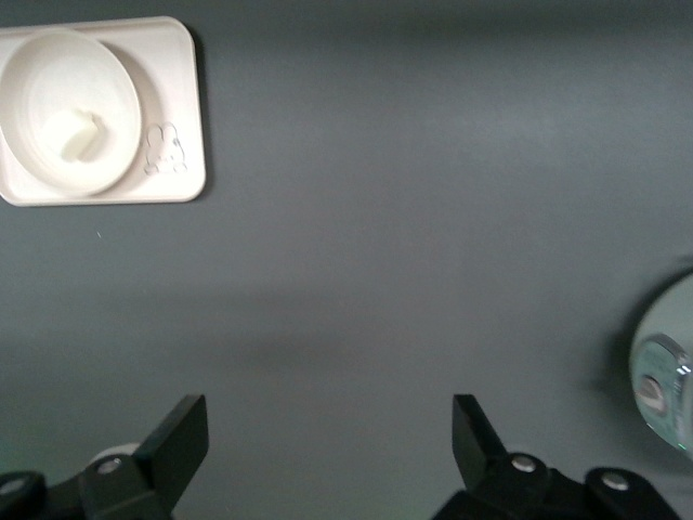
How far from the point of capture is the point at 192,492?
2.125 ft

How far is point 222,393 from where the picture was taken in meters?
0.608

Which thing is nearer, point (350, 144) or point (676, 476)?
point (350, 144)

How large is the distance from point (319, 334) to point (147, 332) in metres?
0.252

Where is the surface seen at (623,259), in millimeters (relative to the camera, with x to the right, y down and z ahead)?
(336, -3, 511)

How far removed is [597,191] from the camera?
49.9cm

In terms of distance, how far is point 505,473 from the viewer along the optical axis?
0.335 feet

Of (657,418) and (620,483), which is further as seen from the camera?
(657,418)

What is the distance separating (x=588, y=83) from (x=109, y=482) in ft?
1.853

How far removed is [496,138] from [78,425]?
0.733 m

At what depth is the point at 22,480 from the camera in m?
0.104

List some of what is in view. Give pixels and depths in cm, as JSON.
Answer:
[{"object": "bun", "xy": [79, 137], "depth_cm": 54.9}, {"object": "tray", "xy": [173, 108], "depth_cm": 53.3}, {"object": "plate", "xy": [65, 65], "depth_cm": 53.6}]

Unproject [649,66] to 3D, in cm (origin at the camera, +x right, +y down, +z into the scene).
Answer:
(33.7, -21.9, 46.7)

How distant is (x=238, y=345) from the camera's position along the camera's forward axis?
590 millimetres

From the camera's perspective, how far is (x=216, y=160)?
54.3 centimetres

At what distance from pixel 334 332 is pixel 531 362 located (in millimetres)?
263

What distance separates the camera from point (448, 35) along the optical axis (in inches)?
19.02

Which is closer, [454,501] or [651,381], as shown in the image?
[454,501]
